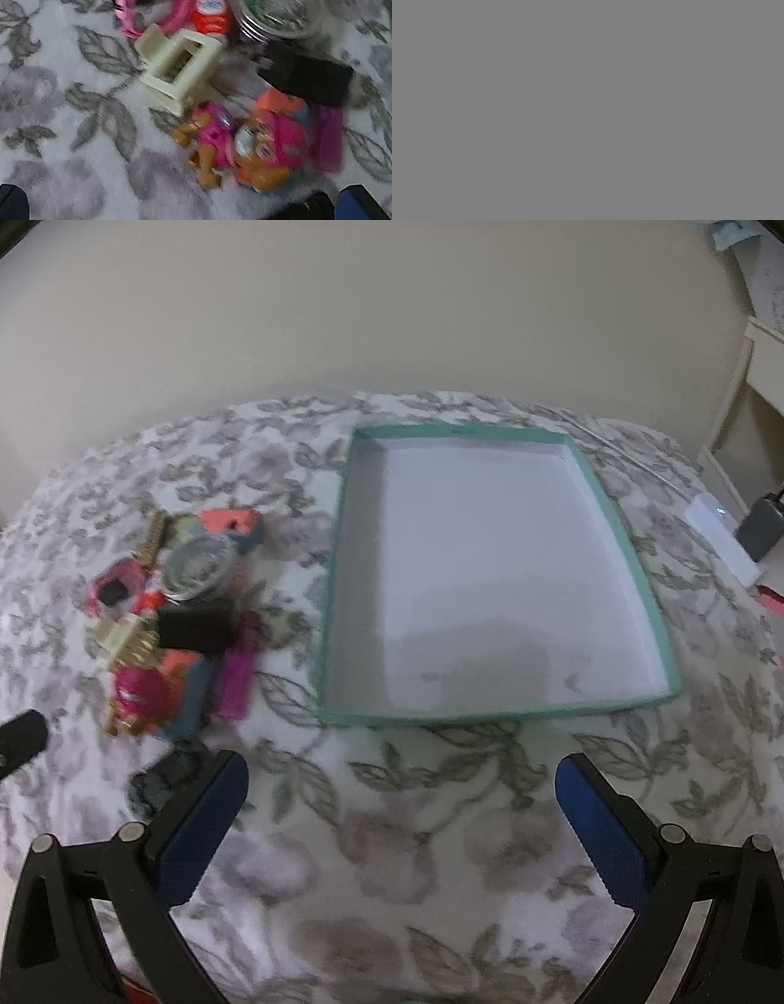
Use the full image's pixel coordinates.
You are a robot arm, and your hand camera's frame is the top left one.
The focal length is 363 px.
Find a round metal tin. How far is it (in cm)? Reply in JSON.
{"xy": [279, 4], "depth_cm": 25.9}
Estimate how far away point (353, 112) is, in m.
0.253
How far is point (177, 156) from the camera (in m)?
0.234
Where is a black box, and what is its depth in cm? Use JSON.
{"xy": [306, 74], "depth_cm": 21.3}
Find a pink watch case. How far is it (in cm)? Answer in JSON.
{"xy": [149, 1], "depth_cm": 28.3}
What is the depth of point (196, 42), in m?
0.243
